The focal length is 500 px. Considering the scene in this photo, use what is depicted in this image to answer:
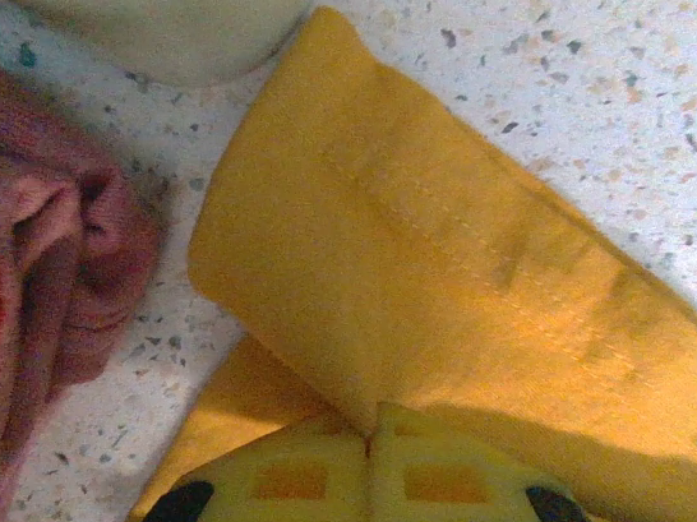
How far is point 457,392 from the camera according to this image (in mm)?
105

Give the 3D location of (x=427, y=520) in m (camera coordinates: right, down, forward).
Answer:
(0.009, 0.030, 0.057)

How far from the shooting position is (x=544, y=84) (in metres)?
0.099

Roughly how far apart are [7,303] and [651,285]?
11.5 centimetres

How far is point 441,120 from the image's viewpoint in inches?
3.87

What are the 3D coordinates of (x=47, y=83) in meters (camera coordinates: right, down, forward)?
(-0.057, -0.034, 0.094)

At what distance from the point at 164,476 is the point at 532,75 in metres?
0.112

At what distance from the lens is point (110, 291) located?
86 mm

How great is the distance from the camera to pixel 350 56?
95 mm

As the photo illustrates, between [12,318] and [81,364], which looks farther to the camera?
[81,364]

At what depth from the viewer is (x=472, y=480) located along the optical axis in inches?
2.74

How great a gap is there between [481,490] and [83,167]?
2.95 inches

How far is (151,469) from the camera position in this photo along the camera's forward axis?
105 mm

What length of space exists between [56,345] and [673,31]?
0.131 meters

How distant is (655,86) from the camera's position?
0.100 m

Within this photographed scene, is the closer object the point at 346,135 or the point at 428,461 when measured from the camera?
the point at 428,461

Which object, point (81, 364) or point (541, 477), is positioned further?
point (81, 364)

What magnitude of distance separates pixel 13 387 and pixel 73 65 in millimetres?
59

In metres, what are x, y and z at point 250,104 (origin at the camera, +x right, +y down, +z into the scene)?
(-0.019, -0.031, 0.096)

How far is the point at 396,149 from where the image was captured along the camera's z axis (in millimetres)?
98

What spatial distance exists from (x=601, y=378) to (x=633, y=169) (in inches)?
1.78
